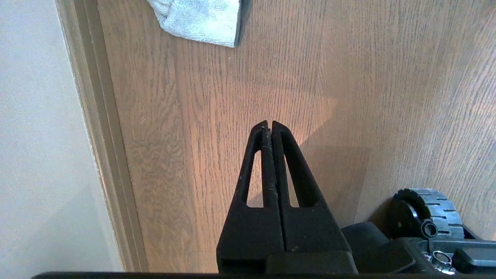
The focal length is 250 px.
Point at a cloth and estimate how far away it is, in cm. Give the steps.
Position in the image: (202, 20)
Edge pixels: (159, 23), (243, 23)
Span in the image = 243 − 159 = 84 px
Actual span ≈ 13.2 cm
Depth = focal length × actual span / span in the image = 250 × 13.2 / 84 = 39.3 cm
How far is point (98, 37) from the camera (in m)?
0.401
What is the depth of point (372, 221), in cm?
57.5
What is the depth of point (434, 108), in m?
0.467
